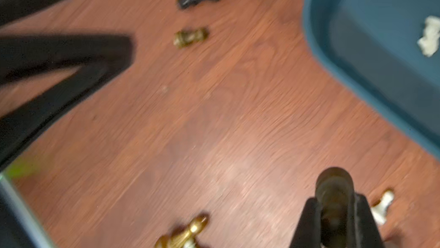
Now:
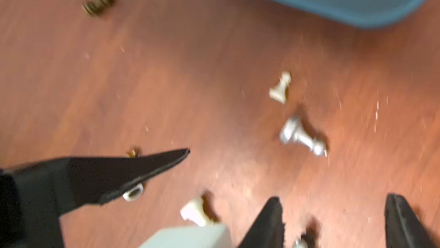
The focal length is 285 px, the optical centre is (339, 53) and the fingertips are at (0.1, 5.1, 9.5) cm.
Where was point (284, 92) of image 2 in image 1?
[384, 212]
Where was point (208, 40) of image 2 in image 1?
[308, 121]
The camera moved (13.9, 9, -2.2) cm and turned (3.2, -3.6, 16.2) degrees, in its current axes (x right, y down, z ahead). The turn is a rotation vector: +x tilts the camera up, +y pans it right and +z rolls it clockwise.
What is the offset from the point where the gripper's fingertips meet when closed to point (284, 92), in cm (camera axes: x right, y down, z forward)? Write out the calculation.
Match in image 1: (384, 212)
Lens distortion: small
Corrected for the turn = (384, 212) rotated by (-3.2, 3.6, -16.2) degrees = (451, 214)
Disparity in x = 451 - 284 = 167 px
Pixels from centre = 451 - 339 = 112 px
Depth = (focal length · move right - pixels from centre · move ahead) / disparity = (285 · 13.9 - 112 · (-2.2)) / 167 = (3961.5 - (-246.4)) / 167 = 4207.9 / 167 = 25.2 cm
Right of the camera ≈ -4.8 cm
Down from the camera ≈ 3.2 cm
From the fingertips = (right, down, depth) - fingertips = (-4.8, 3.2, 25.2) - (0.1, 5.1, 9.5) = (-4.9, -1.9, 15.7) cm
Between the fingers? no
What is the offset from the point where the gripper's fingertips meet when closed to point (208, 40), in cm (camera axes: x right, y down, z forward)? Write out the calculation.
Match in image 1: (308, 121)
Lens distortion: small
Corrected for the turn = (308, 121) rotated by (-3.2, 3.6, -16.2) degrees = (348, 141)
Disparity in x = 348 - 208 = 140 px
Pixels from centre = 348 - 339 = 9 px
Depth = (focal length · move right - pixels from centre · move ahead) / disparity = (285 · 13.9 - 9 · (-2.2)) / 140 = (3961.5 - (-19.8)) / 140 = 3981.3 / 140 = 28.4 cm
Right of the camera = (x - centre x) · depth / focal length = (208 - 339) · 28.4 / 285 = -13.1 cm
Down from the camera = (y - centre y) · depth / focal length = (40 - 53) · 28.4 / 285 = -1.3 cm
From the fingertips = (right, down, depth) - fingertips = (-13.1, -1.3, 28.4) - (0.1, 5.1, 9.5) = (-13.2, -6.4, 18.9) cm
Between the fingers? no
